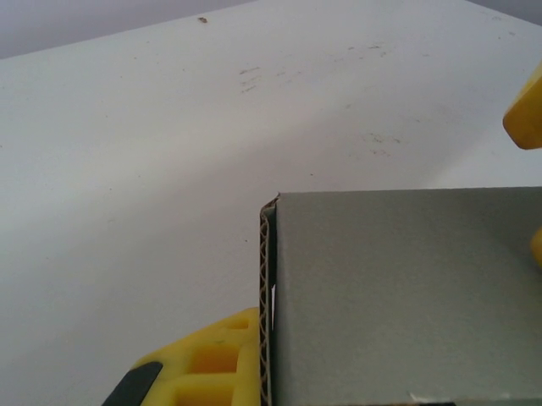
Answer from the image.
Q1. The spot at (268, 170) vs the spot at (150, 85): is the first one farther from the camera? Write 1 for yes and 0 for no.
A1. 0

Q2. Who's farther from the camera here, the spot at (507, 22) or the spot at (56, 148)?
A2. the spot at (507, 22)

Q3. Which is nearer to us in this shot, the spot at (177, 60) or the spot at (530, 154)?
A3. the spot at (530, 154)

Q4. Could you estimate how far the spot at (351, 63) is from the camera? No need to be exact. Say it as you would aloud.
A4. thirty-two centimetres

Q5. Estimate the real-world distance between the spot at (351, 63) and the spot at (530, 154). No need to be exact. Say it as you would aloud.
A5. seventeen centimetres

